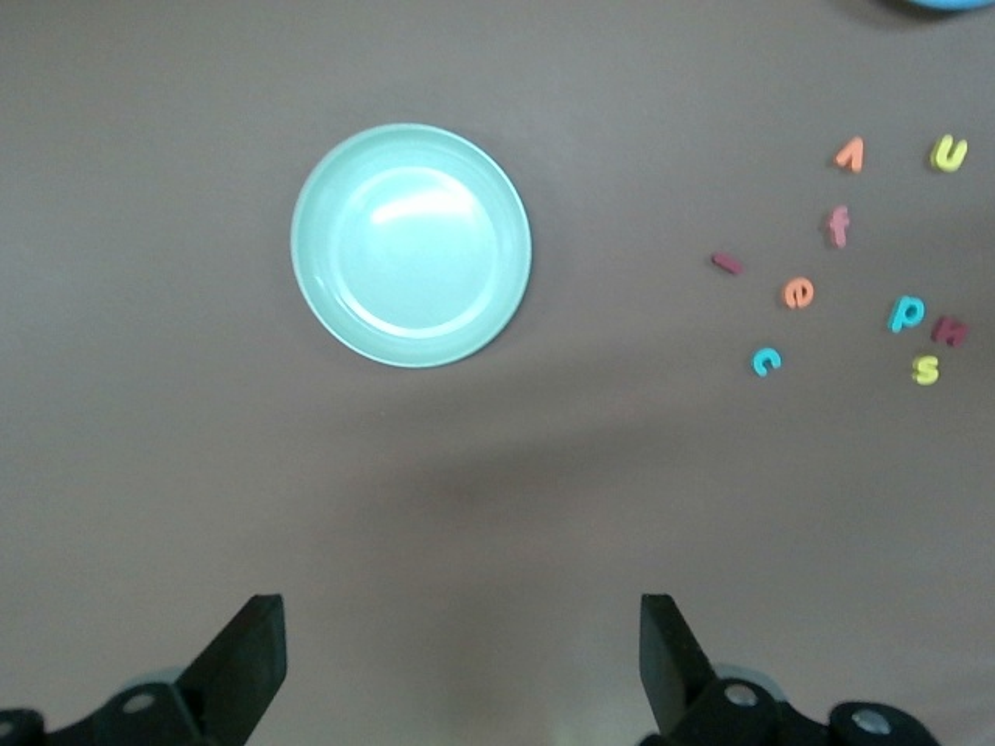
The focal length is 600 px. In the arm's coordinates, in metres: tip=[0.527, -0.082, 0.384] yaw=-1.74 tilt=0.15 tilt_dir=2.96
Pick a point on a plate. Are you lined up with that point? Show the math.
Plate: at (412, 241)
Going straight down, the gripper lands at: (491, 348)
Gap right in the image ≈ -0.065 m
Gap up in the image ≈ 0.094 m
Image right, in the arm's axes = (cos(yaw), sin(yaw)) = (cos(-1.74), sin(-1.74)) = (-0.168, -0.986)
Image up, in the arm's axes = (-sin(yaw), cos(yaw)) = (0.986, -0.168)
Move = gap right × image right + gap up × image up = -0.065 × (-0.168, -0.986) + 0.094 × (0.986, -0.168) = (0.104, 0.048) m
New position = tip + move = (0.527, -0.082) + (0.104, 0.048) = (0.631, -0.034) m
Length of the move = √(0.104² + 0.048²) = 0.115 m
Lined up (within 0.02 m)? 0.115 ≥ 0.02, so no
